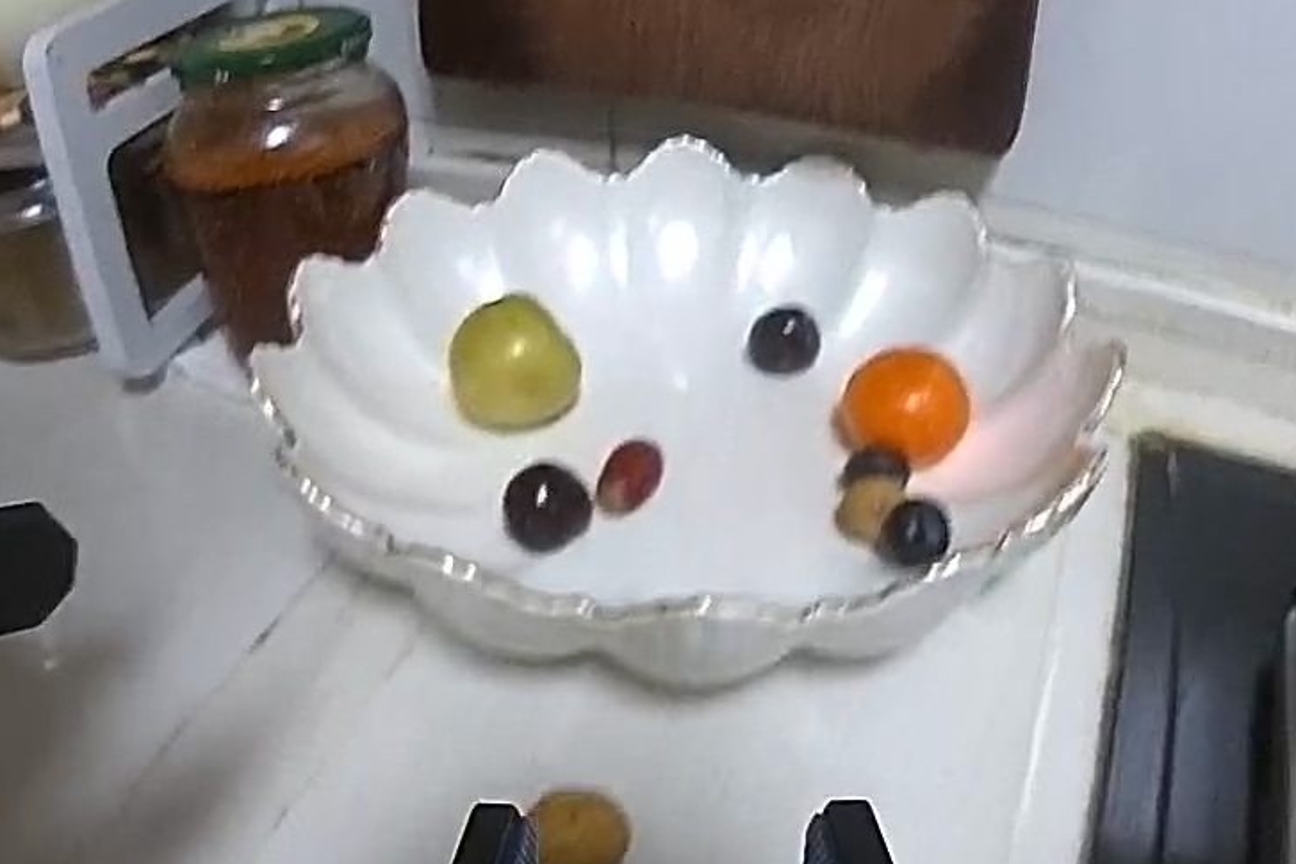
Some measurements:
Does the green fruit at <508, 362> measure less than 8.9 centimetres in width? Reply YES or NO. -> YES
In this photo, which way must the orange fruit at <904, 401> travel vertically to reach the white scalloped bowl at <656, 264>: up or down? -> up
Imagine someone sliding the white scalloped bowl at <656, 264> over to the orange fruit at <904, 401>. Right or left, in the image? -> right
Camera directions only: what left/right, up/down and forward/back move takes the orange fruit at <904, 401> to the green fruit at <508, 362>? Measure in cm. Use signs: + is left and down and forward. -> 13.6, -1.5, 1.5
